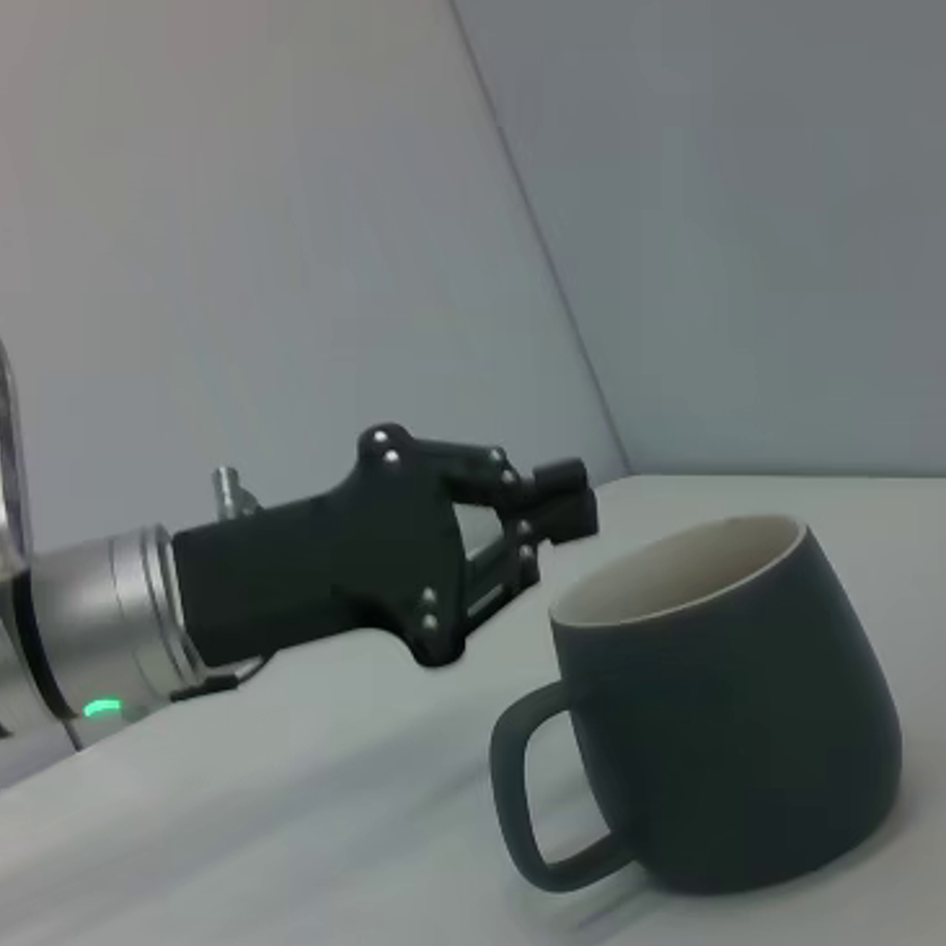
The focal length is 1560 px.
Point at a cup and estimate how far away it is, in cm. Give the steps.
Location: (722, 686)
Opposite edges: (494, 785), (874, 658)
Apparent span = √((874 - 494)² + (785 - 658)²) = 401 px
Physical span ≈ 12.1 cm
Distance from the camera = focal length · physical span / apparent span = 1560 · 12.1 / 401 = 47.1 cm
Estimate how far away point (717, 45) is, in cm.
74.2
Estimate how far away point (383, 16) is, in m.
0.91
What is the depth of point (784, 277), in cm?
78.0
